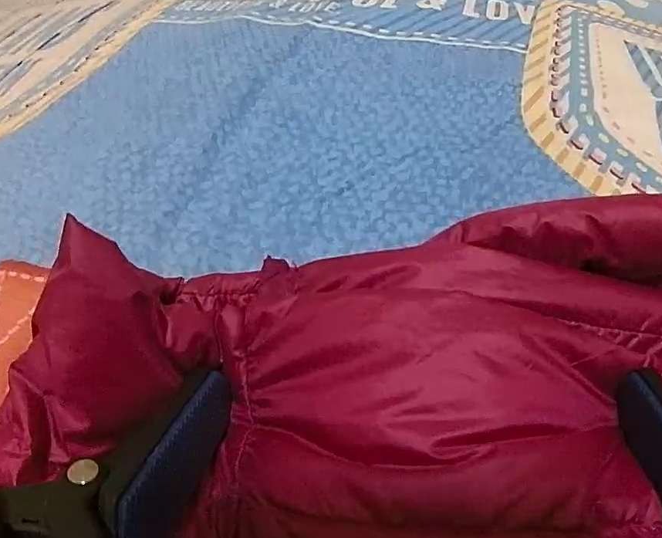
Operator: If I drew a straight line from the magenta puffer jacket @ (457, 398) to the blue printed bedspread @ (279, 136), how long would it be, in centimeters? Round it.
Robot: roughly 15 centimeters
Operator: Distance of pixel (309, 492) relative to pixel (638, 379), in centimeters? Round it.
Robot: The distance is about 7 centimeters.
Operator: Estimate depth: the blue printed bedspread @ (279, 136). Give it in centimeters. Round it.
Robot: It's 20 centimeters away.
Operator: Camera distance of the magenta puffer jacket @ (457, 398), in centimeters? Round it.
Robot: Estimated at 9 centimeters.
